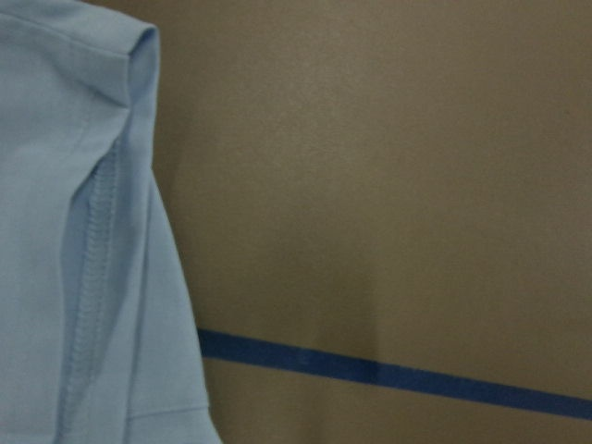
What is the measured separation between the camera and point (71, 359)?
148 mm

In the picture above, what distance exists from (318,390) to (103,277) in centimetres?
9.7

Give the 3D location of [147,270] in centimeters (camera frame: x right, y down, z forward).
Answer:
(-5.6, 1.9, 16.2)

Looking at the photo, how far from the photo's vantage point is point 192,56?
180 millimetres

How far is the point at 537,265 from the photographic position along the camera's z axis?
22.7 centimetres

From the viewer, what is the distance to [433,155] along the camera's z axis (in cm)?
21.5

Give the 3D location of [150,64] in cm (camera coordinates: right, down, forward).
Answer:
(-5.7, -6.1, 16.6)

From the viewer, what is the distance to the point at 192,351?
0.159 meters

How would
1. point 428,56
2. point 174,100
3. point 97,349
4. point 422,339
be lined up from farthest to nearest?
1. point 428,56
2. point 422,339
3. point 174,100
4. point 97,349

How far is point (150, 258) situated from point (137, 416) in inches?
2.20

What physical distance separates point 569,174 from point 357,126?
0.136 meters

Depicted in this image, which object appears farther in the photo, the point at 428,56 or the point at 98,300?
the point at 428,56

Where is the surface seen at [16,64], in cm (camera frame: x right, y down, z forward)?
(-10.2, -5.7, 15.4)

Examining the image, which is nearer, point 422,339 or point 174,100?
point 174,100

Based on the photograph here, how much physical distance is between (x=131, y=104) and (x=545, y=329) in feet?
0.739

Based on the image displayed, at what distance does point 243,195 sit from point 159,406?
8.5 cm

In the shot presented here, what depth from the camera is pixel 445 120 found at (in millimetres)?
221

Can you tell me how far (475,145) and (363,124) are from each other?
67 mm

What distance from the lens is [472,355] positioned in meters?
0.205

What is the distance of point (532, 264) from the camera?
0.226 metres

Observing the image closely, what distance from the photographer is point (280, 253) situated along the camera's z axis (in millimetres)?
181

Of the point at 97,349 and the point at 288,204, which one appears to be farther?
the point at 288,204

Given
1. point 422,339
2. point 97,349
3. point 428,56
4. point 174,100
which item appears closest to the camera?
point 97,349
